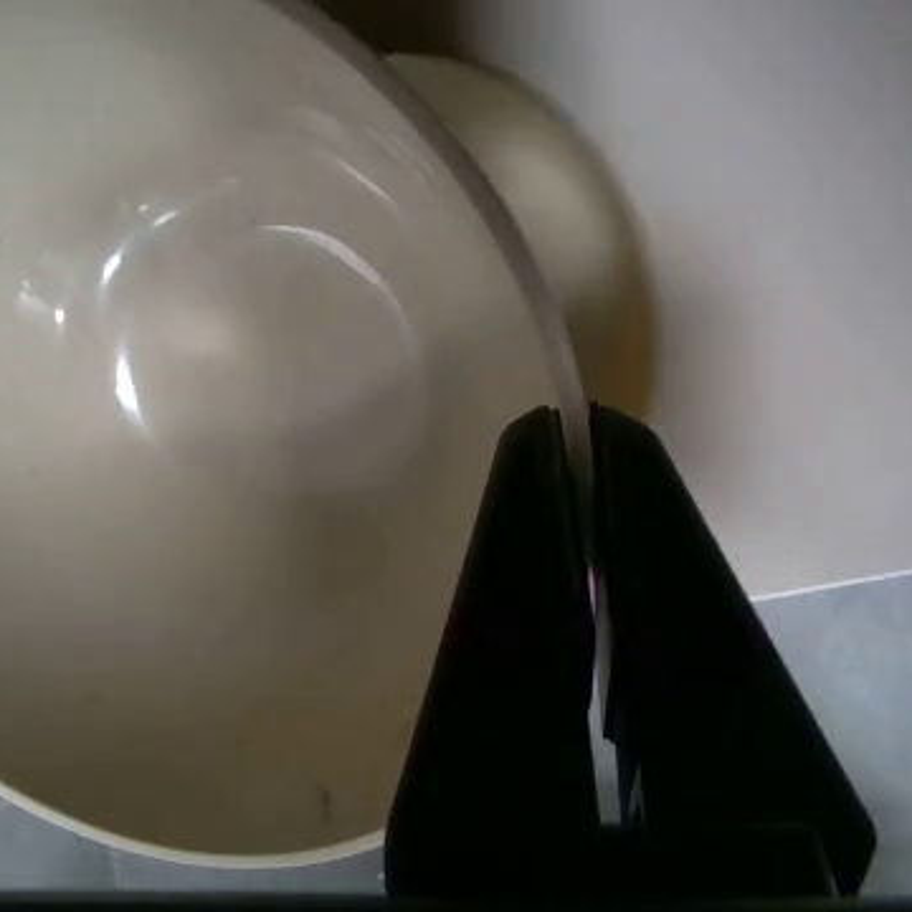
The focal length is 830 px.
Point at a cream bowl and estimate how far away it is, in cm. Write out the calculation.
Position in the image: (530, 165)
Endpoints: (468, 61), (657, 379)
Size in pixels = sqrt((657 - 468)^2 + (379 - 61)^2) = 370 px
True size: about 9.8 cm
Depth = focal length * true size / size in pixels = 830 * 9.8 / 370 = 22.0 cm
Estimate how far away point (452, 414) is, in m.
0.17
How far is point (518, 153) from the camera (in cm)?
21.5
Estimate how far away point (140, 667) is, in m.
0.18
